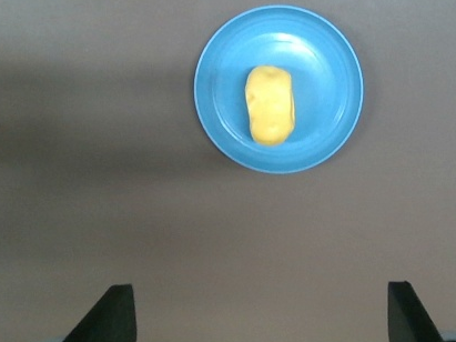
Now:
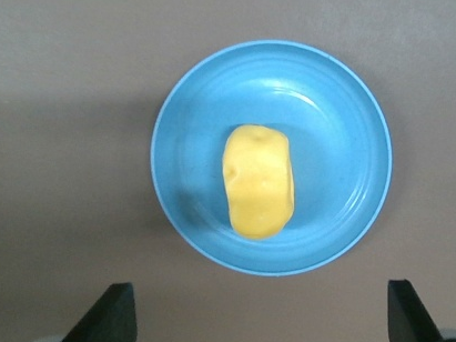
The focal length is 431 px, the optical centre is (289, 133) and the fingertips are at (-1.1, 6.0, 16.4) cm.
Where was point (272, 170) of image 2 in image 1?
[280, 96]
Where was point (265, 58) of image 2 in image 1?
[274, 18]
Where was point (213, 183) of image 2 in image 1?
[238, 109]
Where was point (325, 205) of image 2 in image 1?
[316, 125]
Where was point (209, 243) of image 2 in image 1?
[235, 151]
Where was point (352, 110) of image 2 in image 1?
[336, 56]
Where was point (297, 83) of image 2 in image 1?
[298, 36]
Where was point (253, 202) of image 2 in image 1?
[267, 118]
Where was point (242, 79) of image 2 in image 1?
[257, 33]
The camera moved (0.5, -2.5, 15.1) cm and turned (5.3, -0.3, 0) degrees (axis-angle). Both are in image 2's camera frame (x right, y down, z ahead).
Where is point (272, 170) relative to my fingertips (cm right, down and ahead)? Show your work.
Match in image 1: (280, 96)
Lens distortion: small
Without the rotation = (280, 96) rotated by (-5.3, 0.3, 0) degrees = (282, 136)
Shift in y = 136 - 170 = -34 px
Pixels from centre = 136 - 133 = 3 px
Depth = (focal length · move down - pixels from centre · move ahead) / shift = (431 · (-2.5) - 3 · 15.1) / (-34) = (-1077.5 - 45.3) / (-34) = -1122.8 / (-34) = 33.0 cm
Right of the camera = (x - centre x) · depth / focal length = (272 - 289) · 33.0 / 431 = -1.3 cm
Down from the camera = (y - centre y) · depth / focal length = (170 - 133) · 33.0 / 431 = 2.8 cm
Offset = (right, down, depth) - fingertips = (-1.3, 2.8, 33.0) - (-1.1, 6.0, 16.4) = (-0.2, -3.2, 16.6) cm
Would the fingertips close on that exact spot? no
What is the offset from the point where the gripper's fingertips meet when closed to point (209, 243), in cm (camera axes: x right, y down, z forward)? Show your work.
Match in image 1: (235, 151)
Lens distortion: small
Without the rotation = (235, 151) rotated by (-5.3, 0.3, 0) degrees = (237, 191)
Shift in y = 191 - 243 = -52 px
Pixels from centre = 191 - 133 = 58 px
Depth = (focal length · move down - pixels from centre · move ahead) / shift = (431 · (-2.5) - 58 · 15.1) / (-52) = (-1077.5 - 875.8) / (-52) = -1953.3 / (-52) = 37.6 cm
Right of the camera = (x - centre x) · depth / focal length = (209 - 289) · 37.6 / 431 = -7.0 cm
Down from the camera = (y - centre y) · depth / focal length = (243 - 133) · 37.6 / 431 = 9.6 cm
Offset = (right, down, depth) - fingertips = (-7.0, 9.6, 37.6) - (-1.1, 6.0, 16.4) = (-5.9, 3.6, 21.2) cm
Would the fingertips close on that exact spot? no
